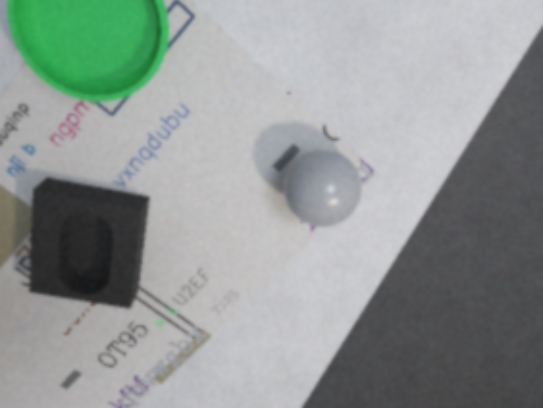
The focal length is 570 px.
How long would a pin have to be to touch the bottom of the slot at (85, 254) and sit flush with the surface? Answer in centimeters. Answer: 2.2
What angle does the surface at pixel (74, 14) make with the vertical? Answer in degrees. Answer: 90
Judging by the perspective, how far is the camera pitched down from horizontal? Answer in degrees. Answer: 67
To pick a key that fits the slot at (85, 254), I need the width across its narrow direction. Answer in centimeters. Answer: 3.9
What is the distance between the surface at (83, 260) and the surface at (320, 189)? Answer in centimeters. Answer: 20.9
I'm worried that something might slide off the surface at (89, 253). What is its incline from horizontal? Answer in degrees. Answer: 0
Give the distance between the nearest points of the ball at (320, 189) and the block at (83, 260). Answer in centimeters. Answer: 10.5
